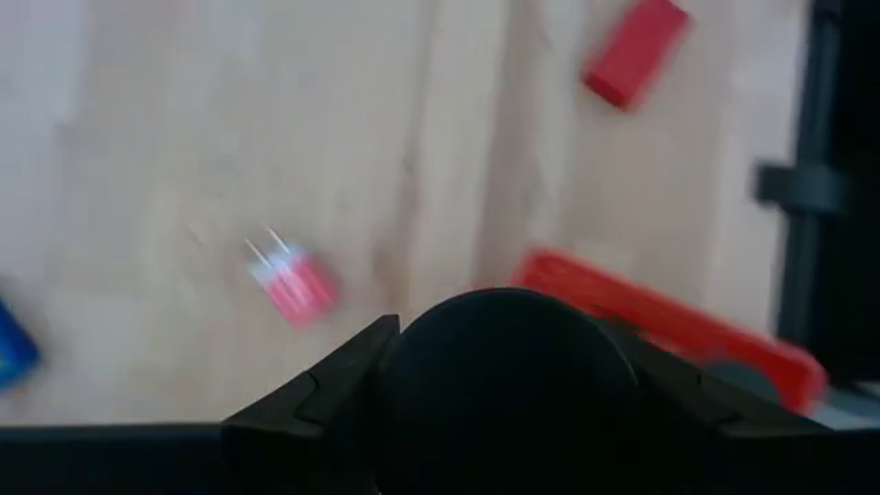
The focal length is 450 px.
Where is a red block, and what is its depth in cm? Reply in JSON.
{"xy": [622, 70], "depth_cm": 24.2}
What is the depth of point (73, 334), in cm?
24.0
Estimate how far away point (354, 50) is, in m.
0.252
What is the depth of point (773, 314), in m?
0.260
